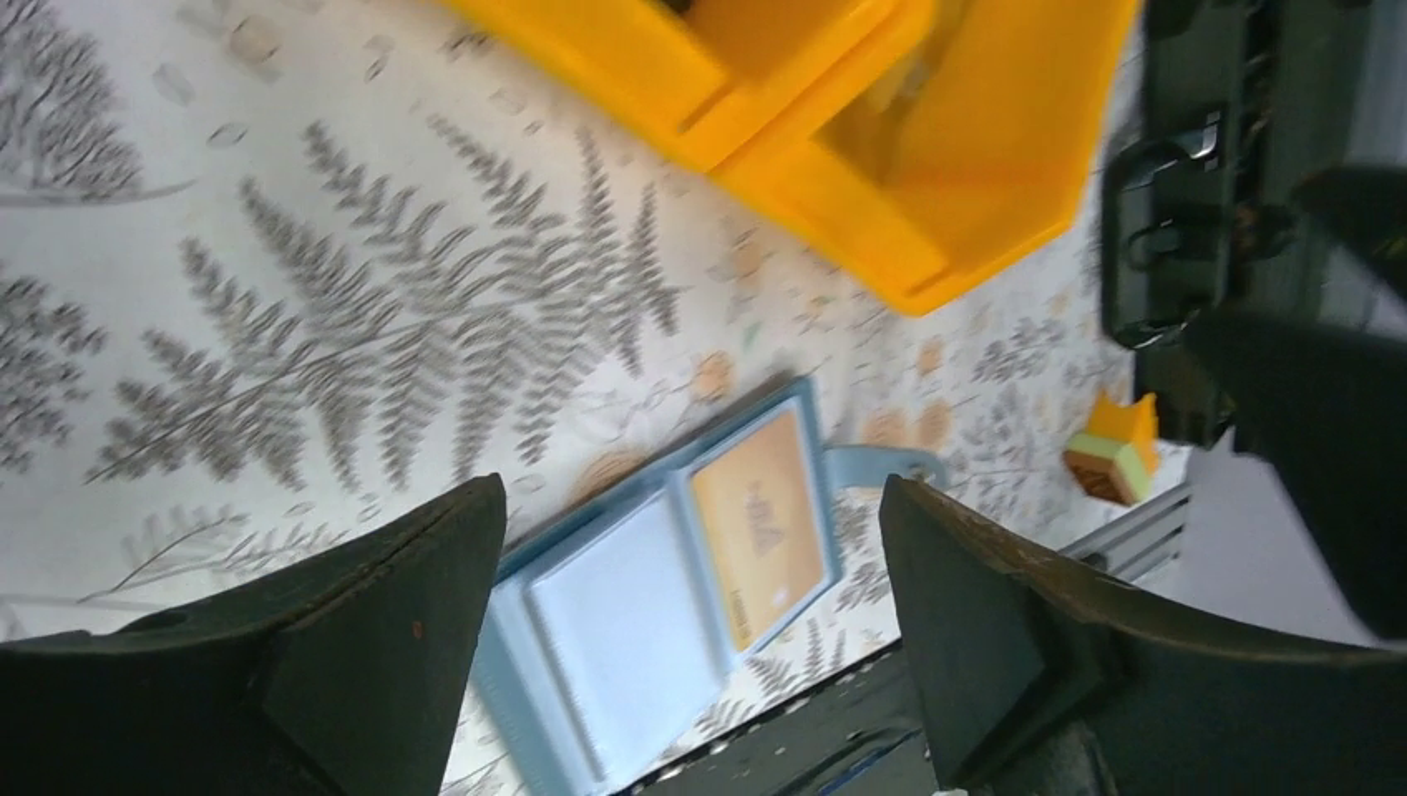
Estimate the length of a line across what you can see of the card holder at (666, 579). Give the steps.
Actual size ~ 15.7 cm
Edges: (501, 736), (818, 428)
Size in the image = sqrt((818 - 501)**2 + (736 - 428)**2) = 442 px
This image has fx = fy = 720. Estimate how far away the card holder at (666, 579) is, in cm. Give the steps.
Depth = focal length * actual size / size in the image = 720 * 15.7 / 442 = 25.6 cm
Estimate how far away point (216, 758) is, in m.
0.061
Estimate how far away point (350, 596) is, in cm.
8.3
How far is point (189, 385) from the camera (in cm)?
15.7
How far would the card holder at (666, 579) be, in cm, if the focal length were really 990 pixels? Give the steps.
Depth = focal length * actual size / size in the image = 990 * 15.7 / 442 = 35.2 cm
